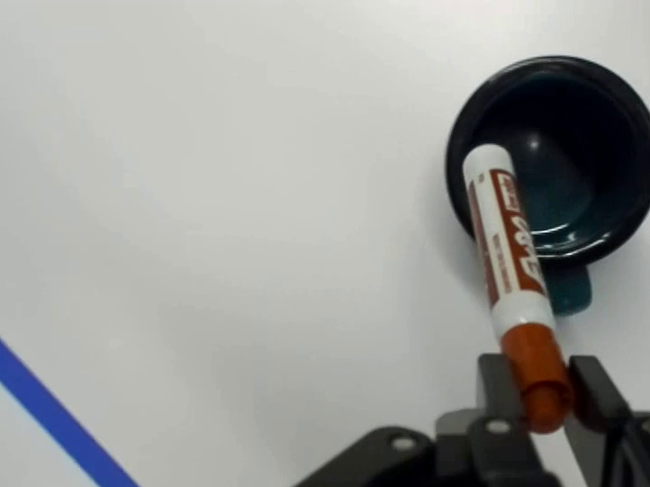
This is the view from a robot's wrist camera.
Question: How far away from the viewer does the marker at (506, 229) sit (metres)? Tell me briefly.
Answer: The marker at (506, 229) appears at a camera distance of 0.213 m.

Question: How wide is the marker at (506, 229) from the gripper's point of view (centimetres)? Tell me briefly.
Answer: The real-world width of the marker at (506, 229) is close to 1.7 cm.

